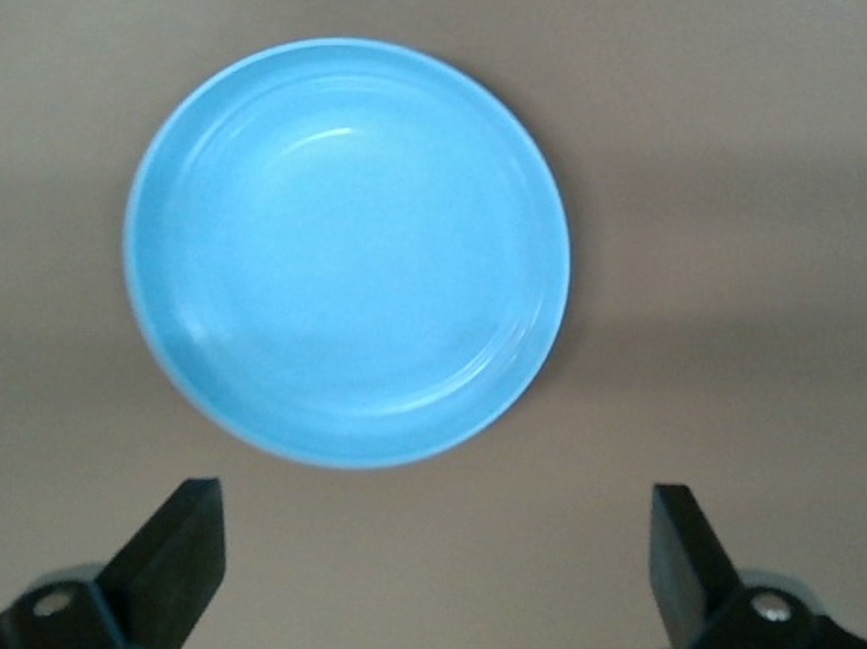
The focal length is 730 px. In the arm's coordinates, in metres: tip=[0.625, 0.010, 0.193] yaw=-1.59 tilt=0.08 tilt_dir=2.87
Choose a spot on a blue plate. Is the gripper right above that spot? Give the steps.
Blue plate: at (346, 251)
Where the gripper would land: (472, 288)
Offset right in the picture ≈ -0.058 m
Offset up in the picture ≈ 0.019 m
Picture right, in the arm's axes = (cos(yaw), sin(yaw)) = (cos(-1.59), sin(-1.59)) = (-0.019, -1.000)
Picture up, in the arm's axes = (-sin(yaw), cos(yaw)) = (1.000, -0.019)
Move = offset right × picture right + offset up × picture up = -0.058 × (-0.019, -1.000) + 0.019 × (1.000, -0.019) = (0.020, 0.058) m
Goal = tip + move = (0.625, 0.010) + (0.020, 0.058) = (0.645, 0.068) m
Distance to move = √(0.020² + 0.058²) = 0.061 m
Lined up (within 0.02 m)? 0.061 ≥ 0.02, so no
